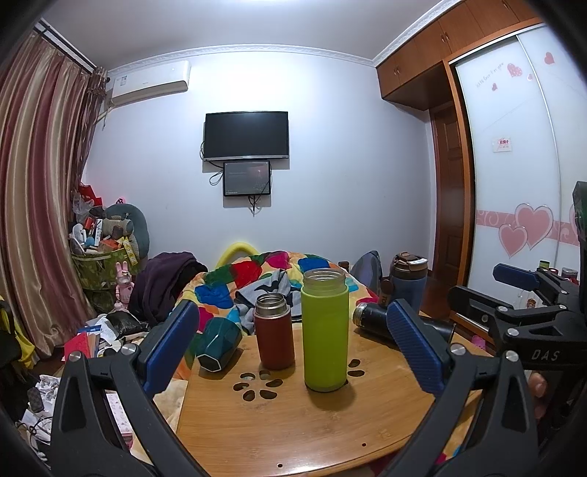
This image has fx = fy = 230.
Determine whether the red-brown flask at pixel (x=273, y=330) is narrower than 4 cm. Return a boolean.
false
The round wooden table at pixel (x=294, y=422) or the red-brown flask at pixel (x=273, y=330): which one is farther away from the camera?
red-brown flask
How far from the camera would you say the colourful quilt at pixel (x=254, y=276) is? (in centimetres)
97.3
